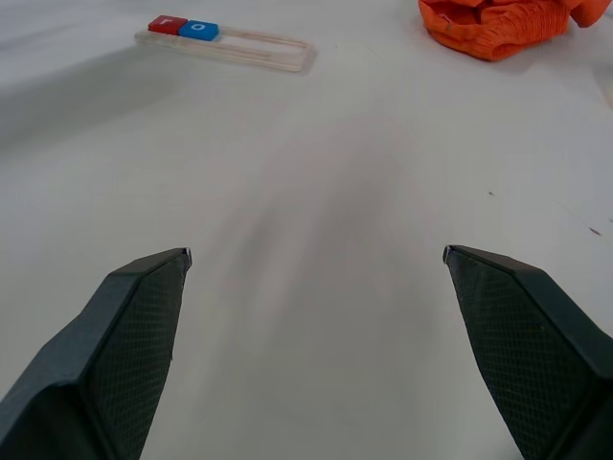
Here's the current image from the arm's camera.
Prompt: Give the depth of the orange cloth seen at (x=499, y=25) relative to the camera. (in meters) A rough figure will do.
Response: 0.40 m

Prompt: What's the z-distance of point (x=297, y=225) from the camera (meters)? A rough figure will do.
Response: 0.23 m

Prompt: does point (x=133, y=374) sit closer to the lens than point (x=291, y=225) does
Response: Yes

Prompt: checking depth order, point (x=538, y=309) or point (x=588, y=231) nearer the camera?
Response: Point (x=538, y=309)

Prompt: Not the pixel distance, the real one: how far is point (x=297, y=225) from the orange cloth seen at (x=499, y=25) (meters)? A rough figure will do.
Response: 0.35 m

Prompt: Range to point (x=530, y=291) (meters)? A rough figure will do.
Response: 0.07 m

Prompt: Camera-to-point (x=534, y=423) range (meters)? A rough figure will do.
Response: 0.07 m

Prompt: What is the Euclidean distance between point (x=534, y=423) and point (x=538, y=309) (meters)? A rough figure will do.
Response: 0.02 m

